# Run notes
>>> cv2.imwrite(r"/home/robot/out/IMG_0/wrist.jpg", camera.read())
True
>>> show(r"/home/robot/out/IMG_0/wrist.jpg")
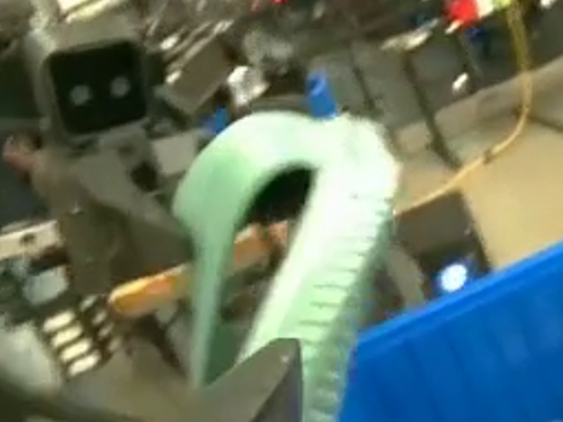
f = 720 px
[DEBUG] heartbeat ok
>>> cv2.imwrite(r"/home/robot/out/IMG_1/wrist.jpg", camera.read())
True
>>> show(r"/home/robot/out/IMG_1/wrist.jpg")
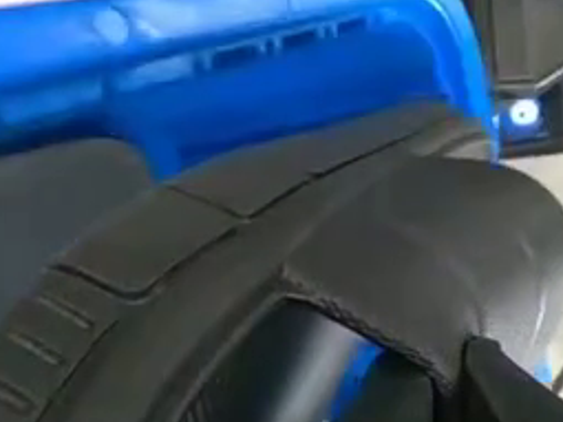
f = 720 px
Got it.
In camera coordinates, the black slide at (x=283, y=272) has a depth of 11 cm.
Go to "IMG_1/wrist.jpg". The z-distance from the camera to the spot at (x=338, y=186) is 13 cm.
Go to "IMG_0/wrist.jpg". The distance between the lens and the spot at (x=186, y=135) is 37 cm.
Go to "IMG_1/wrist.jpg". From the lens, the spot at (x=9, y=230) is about 34 cm away.
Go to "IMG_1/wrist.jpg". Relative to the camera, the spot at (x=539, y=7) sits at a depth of 49 cm.
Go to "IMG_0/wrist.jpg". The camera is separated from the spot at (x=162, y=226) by 34 cm.
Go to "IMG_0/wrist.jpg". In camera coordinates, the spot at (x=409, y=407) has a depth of 55 cm.
